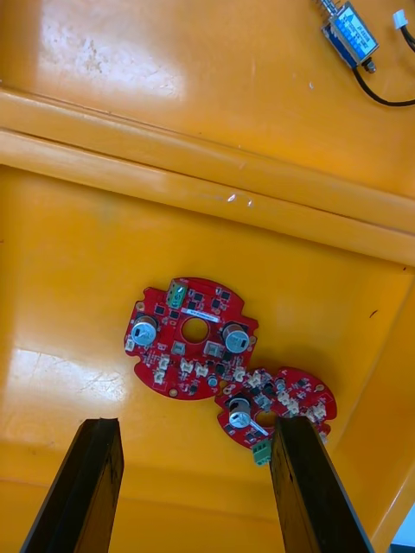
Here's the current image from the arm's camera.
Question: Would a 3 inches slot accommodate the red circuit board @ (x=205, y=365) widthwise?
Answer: No.

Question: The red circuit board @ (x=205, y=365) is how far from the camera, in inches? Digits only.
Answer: 9.6

